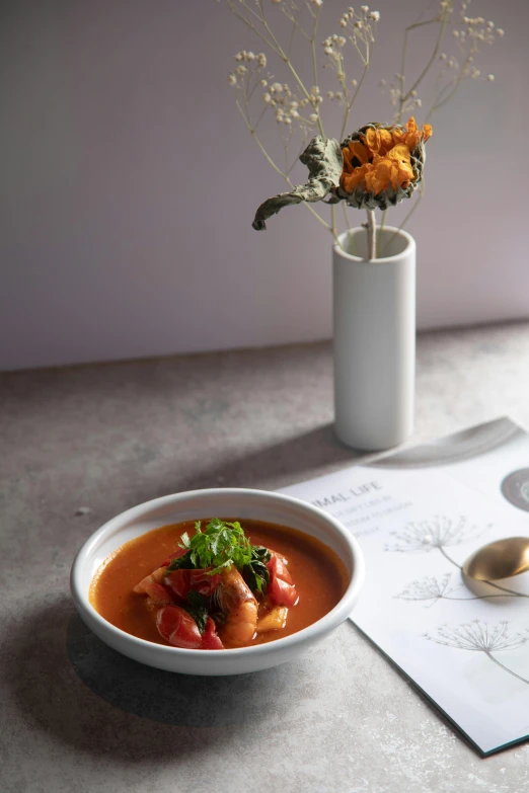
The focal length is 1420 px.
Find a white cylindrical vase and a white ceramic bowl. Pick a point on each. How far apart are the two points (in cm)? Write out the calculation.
White cylindrical vase: at (373, 338), depth: about 113.0 cm
White ceramic bowl: at (200, 510), depth: about 100.3 cm
Offset across the image: about 18.3 cm
Depth offset = 113.0 - 100.3 = 12.7 cm
Distance = sqrt(offset across the image^2 + depth offset^2) = sqrt(18.3^2 + 12.7^2) = 22.3 cm
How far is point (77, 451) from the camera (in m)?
1.195
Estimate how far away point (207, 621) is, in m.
0.892
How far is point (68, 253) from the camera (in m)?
1.301
